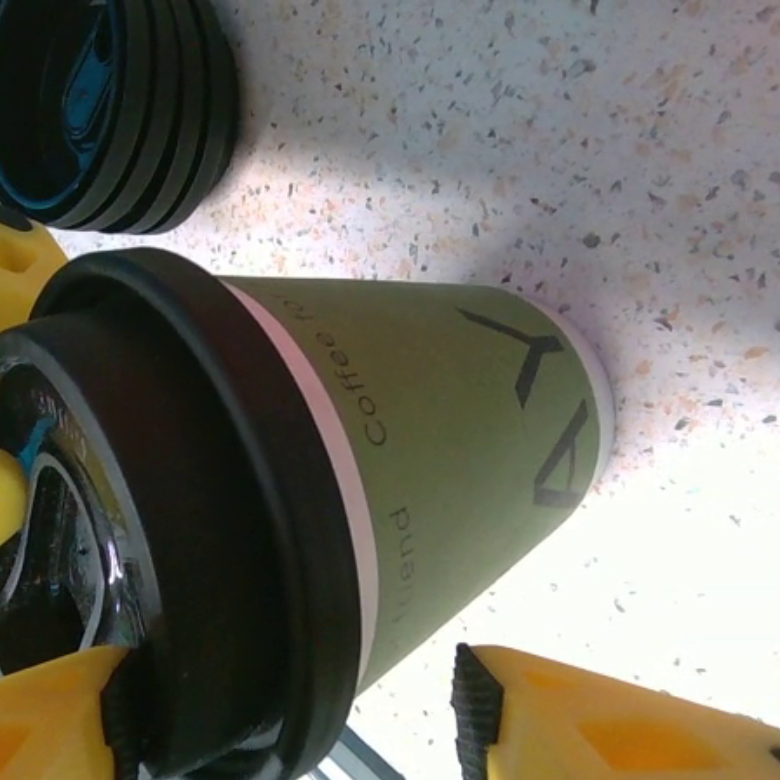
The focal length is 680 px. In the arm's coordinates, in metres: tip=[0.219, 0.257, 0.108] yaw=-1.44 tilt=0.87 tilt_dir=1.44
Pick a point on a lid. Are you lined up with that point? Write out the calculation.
Lid: pixel (235, 523)
Where the gripper would land, going straight down: (299, 678)
Gap right in the picture ≈ 0.000 m
Gap up in the picture ≈ 0.026 m
Picture right, in the arm's axes = (cos(yaw), sin(yaw)) = (cos(-1.44), sin(-1.44)) = (0.130, -0.991)
Picture up, in the arm's axes = (-sin(yaw), cos(yaw)) = (0.991, 0.130)
Move = gap right × picture right + gap up × picture up = 0.000 × (0.130, -0.991) + 0.026 × (0.991, 0.130) = (0.026, 0.003) m
New position = tip + move = (0.219, 0.257) + (0.026, 0.003) = (0.245, 0.260) m
Length of the move = √(0.026² + 0.003²) = 0.026 m
Lined up (within 0.02 m)? 0.026 ≥ 0.02, so no
